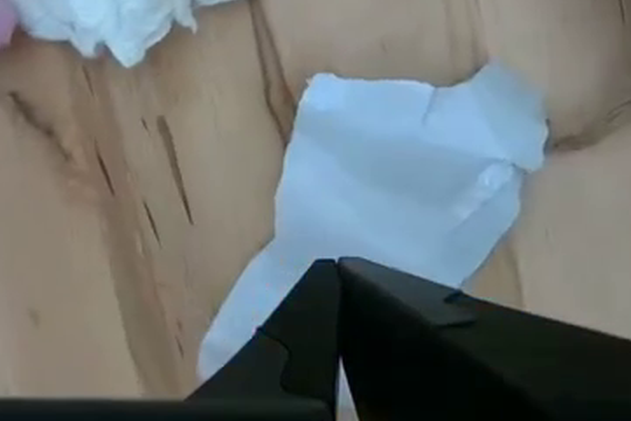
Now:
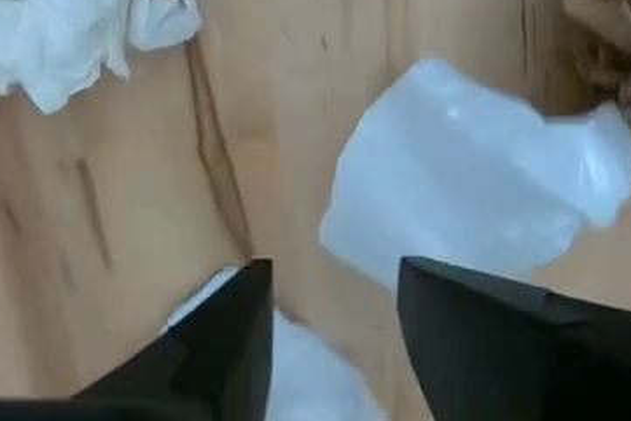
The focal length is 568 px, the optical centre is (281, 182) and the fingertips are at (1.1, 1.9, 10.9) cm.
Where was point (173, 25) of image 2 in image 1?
out of view
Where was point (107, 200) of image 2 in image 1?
[184, 151]
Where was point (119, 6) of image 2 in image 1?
out of view
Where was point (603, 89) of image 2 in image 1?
out of view
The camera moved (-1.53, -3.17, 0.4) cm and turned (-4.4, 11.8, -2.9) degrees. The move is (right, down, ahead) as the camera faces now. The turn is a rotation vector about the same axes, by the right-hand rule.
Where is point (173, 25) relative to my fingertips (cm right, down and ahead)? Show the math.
Match in image 1: out of view, so can't triangulate
Depth by eye ~ 15.4 cm
Right of the camera = (x - centre x) * depth / focal length = (173 - 281) * 15.4 / 568 = -2.9 cm
Down from the camera = (y - centre y) * depth / focal length = (25 - 182) * 15.4 / 568 = -4.3 cm
Offset = (right, down, depth) - fingertips = (-2.9, -4.3, 15.4) - (1.1, 1.9, 10.9) = (-4.0, -6.2, 4.5) cm
Between the fingers? no
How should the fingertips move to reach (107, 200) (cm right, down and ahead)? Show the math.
Match in image 1: (184, 151)
Lens distortion: small
With the camera's turn undone = (184, 151) rotated by (4.4, -11.8, 2.9) degrees = (59, 95)
Disparity in y = 95 - 200 = -105 px
Pixels from centre = 95 - 182 = -87 px
Depth = (focal length * move down - pixels from centre * move ahead) / disparity = (568 * (-3.17) - (-87) * 0.4) / (-105) = (-1800.56 - (-34.8)) / (-105) = -1765.76 / (-105) = 16.8 cm
Right of the camera = (x - centre x) * depth / focal length = (107 - 281) * 16.8 / 568 = -5.1 cm
Down from the camera = (y - centre y) * depth / focal length = (200 - 182) * 16.8 / 568 = 0.5 cm
Offset = (right, down, depth) - fingertips = (-5.1, 0.5, 16.8) - (1.1, 1.9, 10.9) = (-6.2, -1.4, 5.9) cm
Between the fingers? no
